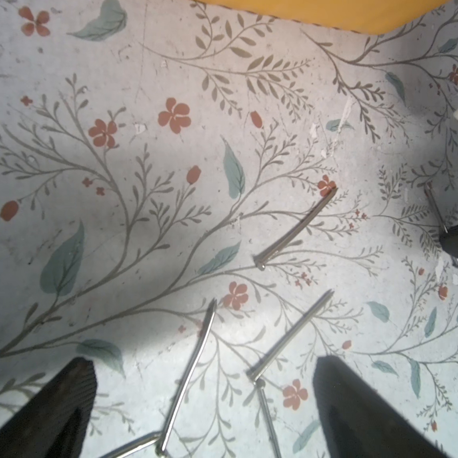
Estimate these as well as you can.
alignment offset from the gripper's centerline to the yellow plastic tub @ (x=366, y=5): 88 mm right; 118 mm up
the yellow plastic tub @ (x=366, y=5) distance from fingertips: 187 mm
